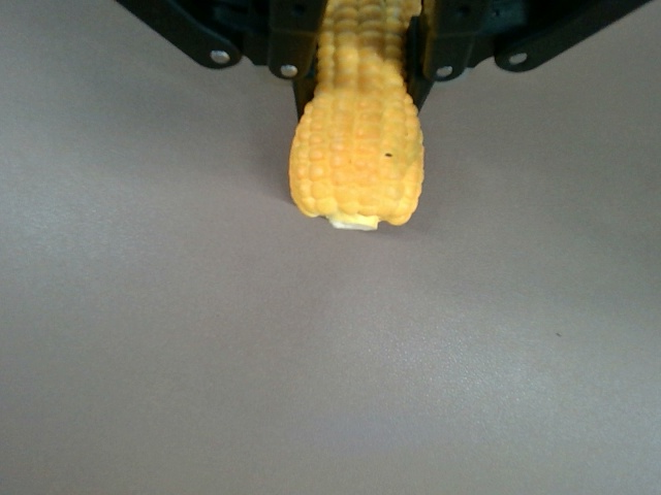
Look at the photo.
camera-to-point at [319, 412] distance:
166 millimeters.
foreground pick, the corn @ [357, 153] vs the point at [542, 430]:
The corn @ [357, 153].
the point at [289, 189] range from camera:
168 millimeters.
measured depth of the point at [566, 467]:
171 millimeters.
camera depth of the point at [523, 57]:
108 millimeters.
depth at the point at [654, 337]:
174 millimeters.
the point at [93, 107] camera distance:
165 millimeters.
